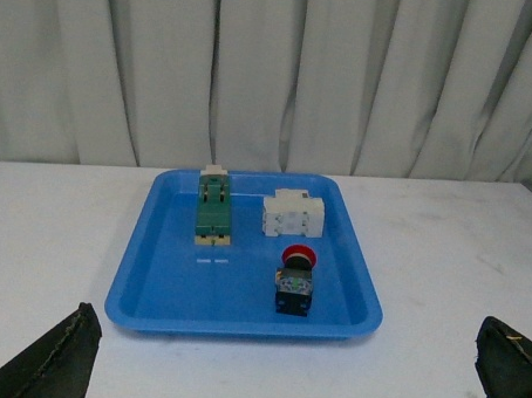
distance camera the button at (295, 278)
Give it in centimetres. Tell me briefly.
Along the camera's viewing axis, the button at (295, 278) is 47.7 cm out.
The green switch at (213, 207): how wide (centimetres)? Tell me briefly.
In reality, the green switch at (213, 207) is 4.2 cm wide.
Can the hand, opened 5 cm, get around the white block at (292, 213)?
No.
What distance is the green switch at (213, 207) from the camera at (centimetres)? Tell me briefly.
The range from the camera to the green switch at (213, 207) is 59.6 cm.
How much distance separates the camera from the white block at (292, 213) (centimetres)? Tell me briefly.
The camera is separated from the white block at (292, 213) by 58.7 cm.
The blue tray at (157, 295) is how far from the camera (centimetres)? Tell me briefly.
In this image, the depth of the blue tray at (157, 295) is roughly 50.0 cm.
